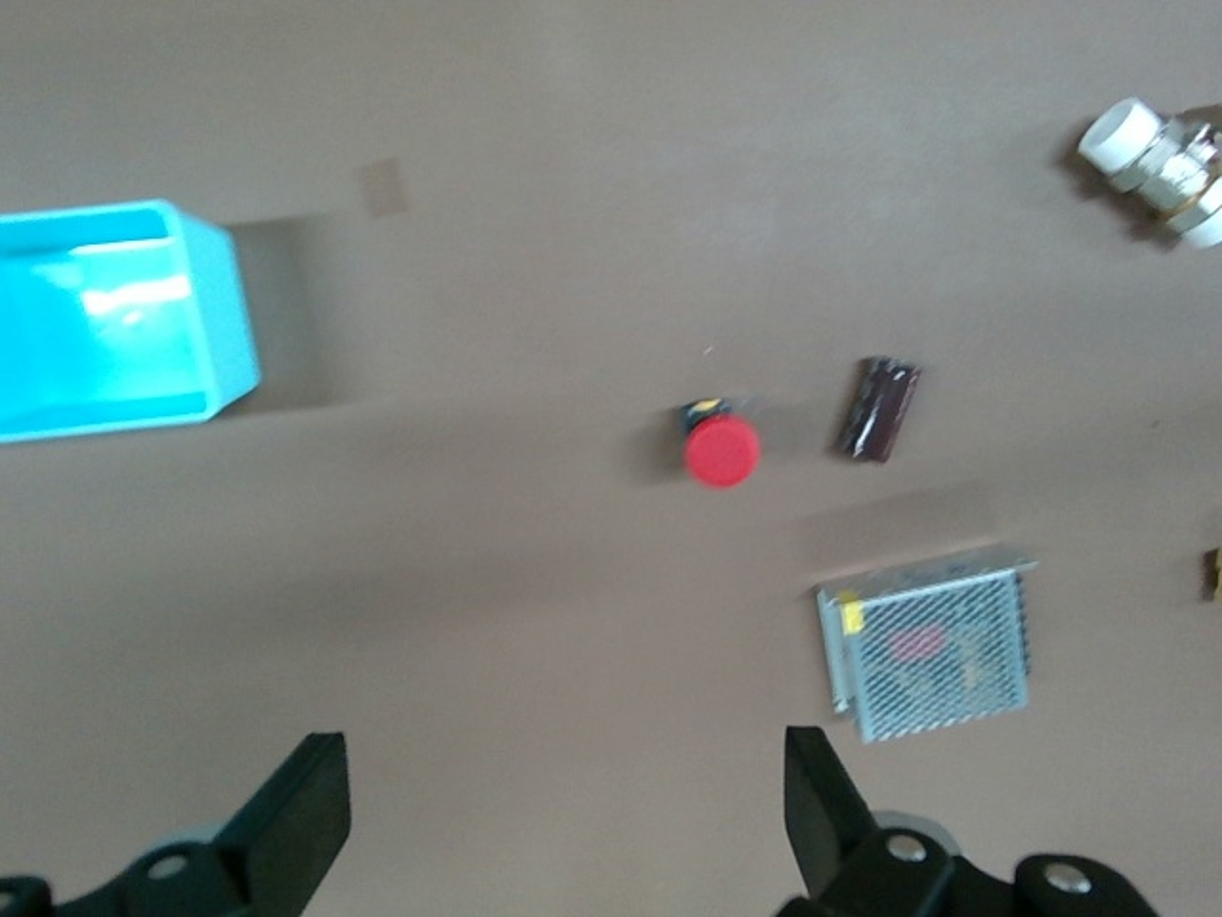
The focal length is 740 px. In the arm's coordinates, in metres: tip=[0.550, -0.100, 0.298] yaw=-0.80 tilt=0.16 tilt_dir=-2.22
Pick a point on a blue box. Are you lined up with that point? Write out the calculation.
Blue box: at (115, 314)
Going straight down, the gripper lands at: (588, 447)
Error right in the image ≈ -0.278 m
Error up in the image ≈ 0.088 m
Image right, in the arm's axes = (cos(yaw), sin(yaw)) = (cos(-0.80), sin(-0.80)) = (0.697, -0.717)
Image up, in the arm's axes = (-sin(yaw), cos(yaw)) = (0.717, 0.697)
Move = error right × image right + error up × image up = -0.278 × (0.697, -0.717) + 0.088 × (0.717, 0.697) = (-0.131, 0.261) m
Target = tip + move = (0.550, -0.100) + (-0.131, 0.261) = (0.419, 0.161) m
Length of the move = √((-0.131)² + 0.261²) = 0.292 m
Lined up (within 0.02 m)? 0.292 ≥ 0.02, so no
